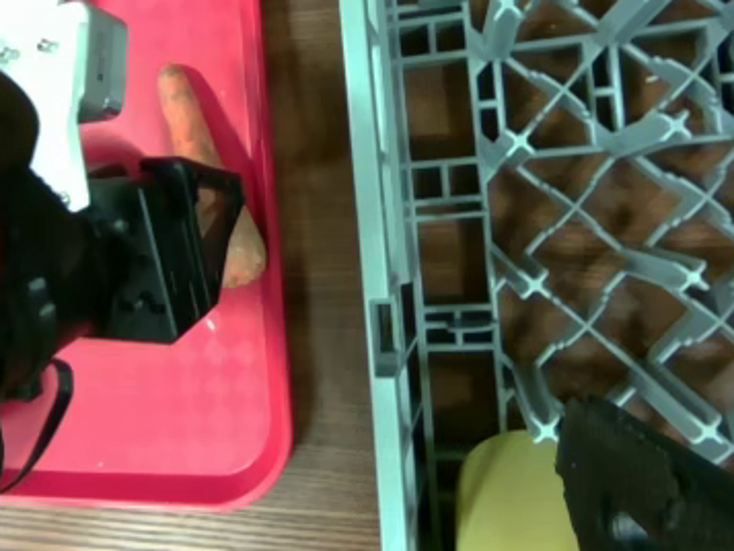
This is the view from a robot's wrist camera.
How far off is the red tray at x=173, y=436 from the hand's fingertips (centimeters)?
30.6

